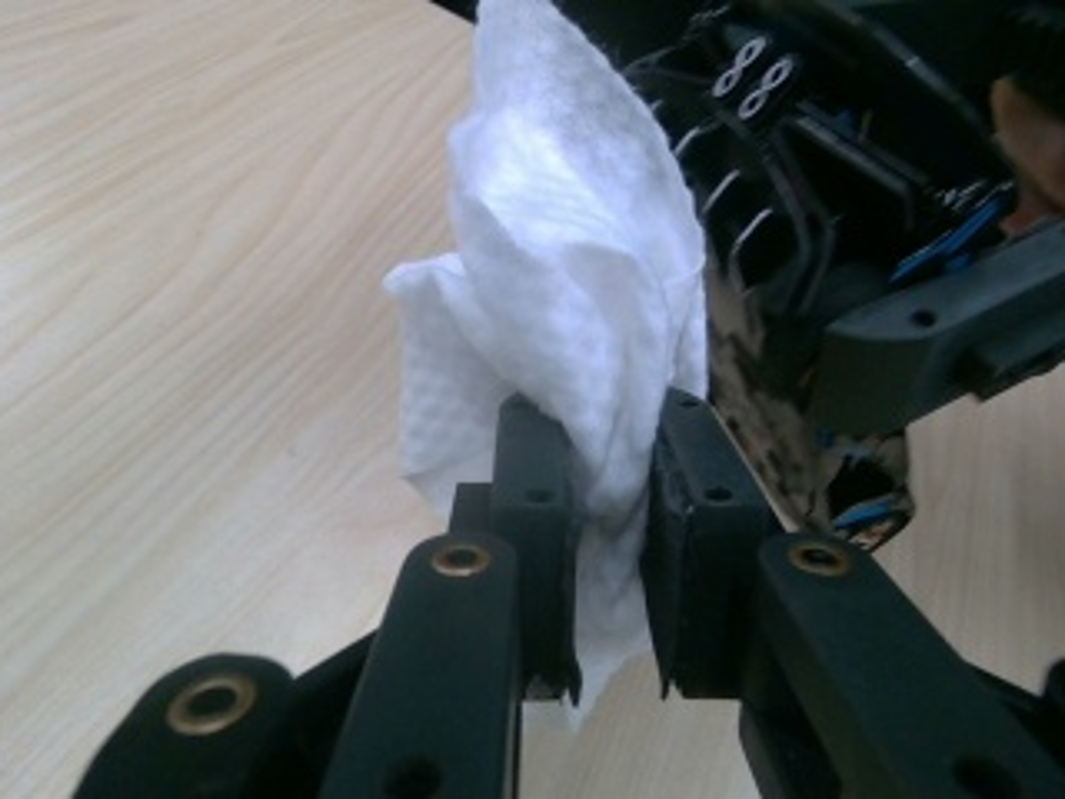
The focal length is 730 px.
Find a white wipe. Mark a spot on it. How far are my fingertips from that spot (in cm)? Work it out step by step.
Where the fingertips would meet: pixel (591, 447), depth ≈ 11.4 cm
White wipe: pixel (550, 314), depth ≈ 9.2 cm
Ahead = object depth - fingertip depth = 9.2 - 11.4 = -2.2 cm
Right of the fingertips ≈ -0.7 cm
Down from the fingertips ≈ -1.8 cm
Total distance = √(ahead² + right² + down²) = √((-2.2)² + (-0.7)² + (-1.8)²) = 2.9 cm
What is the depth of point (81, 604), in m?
0.18
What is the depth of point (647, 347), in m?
0.09
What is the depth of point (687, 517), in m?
0.08
